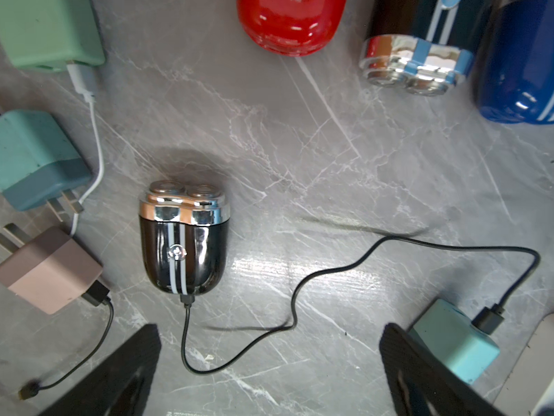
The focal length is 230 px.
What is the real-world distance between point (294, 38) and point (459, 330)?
0.683 ft

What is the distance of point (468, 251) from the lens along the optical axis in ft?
0.603

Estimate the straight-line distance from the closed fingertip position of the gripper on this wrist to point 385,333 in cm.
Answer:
4.9

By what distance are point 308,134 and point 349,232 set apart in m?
0.074

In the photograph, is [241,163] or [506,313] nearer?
[241,163]

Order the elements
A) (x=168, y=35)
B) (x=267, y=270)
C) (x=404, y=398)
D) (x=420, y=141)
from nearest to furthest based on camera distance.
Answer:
(x=404, y=398), (x=168, y=35), (x=420, y=141), (x=267, y=270)

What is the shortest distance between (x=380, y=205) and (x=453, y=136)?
0.062 metres

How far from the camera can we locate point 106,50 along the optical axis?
5.40 inches

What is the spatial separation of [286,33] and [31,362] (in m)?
0.331

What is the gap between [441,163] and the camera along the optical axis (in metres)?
0.162

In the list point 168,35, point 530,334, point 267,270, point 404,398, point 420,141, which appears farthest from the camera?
point 530,334

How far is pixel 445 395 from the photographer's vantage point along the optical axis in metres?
0.068

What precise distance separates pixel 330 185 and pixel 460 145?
0.089 m

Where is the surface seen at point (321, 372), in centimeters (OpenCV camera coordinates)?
(4.1, 14.4, 22.0)

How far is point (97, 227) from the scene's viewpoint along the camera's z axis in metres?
0.172

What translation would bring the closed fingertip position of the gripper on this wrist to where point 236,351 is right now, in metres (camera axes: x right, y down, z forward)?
(-0.035, 0.072, 0.115)

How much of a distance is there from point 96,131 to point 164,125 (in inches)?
1.52

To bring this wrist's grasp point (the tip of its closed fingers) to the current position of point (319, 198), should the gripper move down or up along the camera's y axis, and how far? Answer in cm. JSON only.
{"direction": "up", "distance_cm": 5.6}

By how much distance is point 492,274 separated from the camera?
0.190 meters

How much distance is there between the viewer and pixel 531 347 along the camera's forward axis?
208 mm

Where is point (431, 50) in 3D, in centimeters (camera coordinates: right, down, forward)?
(7.4, -7.1, 11.2)

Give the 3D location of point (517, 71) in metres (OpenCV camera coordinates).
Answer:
(0.125, -0.067, 0.123)

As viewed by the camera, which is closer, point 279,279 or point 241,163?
point 241,163

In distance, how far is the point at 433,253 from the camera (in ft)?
0.603

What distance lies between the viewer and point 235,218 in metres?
0.172

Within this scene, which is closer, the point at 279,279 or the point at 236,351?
the point at 279,279

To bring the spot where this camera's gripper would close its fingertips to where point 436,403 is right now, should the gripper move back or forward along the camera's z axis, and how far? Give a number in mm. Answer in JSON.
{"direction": "back", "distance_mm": 26}
